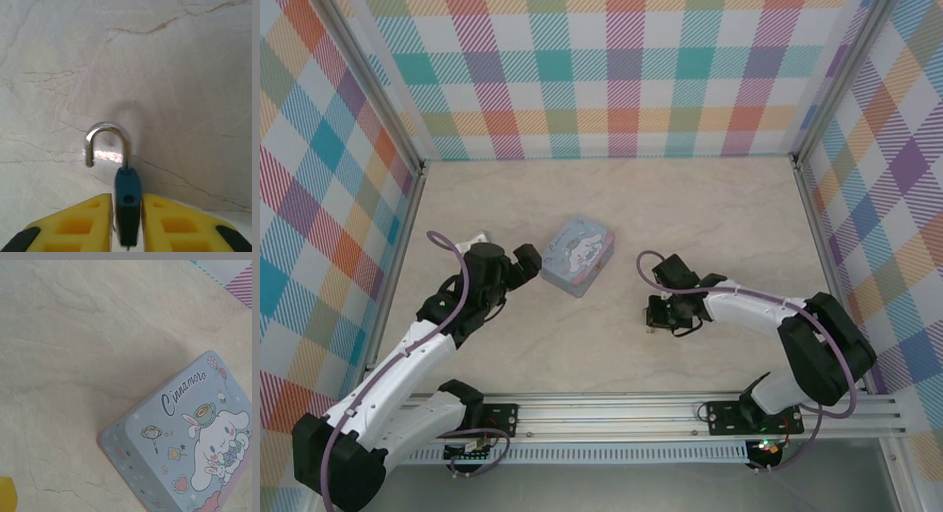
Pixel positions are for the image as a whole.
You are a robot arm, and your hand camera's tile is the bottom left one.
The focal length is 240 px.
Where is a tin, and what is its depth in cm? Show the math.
Location: (191, 442)
Opposite edges: (152, 392), (229, 495)
Size in the image = √((229 - 152)² + (495 - 392)²) = 129 px
Real size ≈ 13.1 cm
Distance = focal length × real size / size in the image = 240 × 13.1 / 129 = 24.4 cm
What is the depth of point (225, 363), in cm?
43.2
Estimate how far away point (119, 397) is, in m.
0.302
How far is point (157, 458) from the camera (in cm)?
21.4
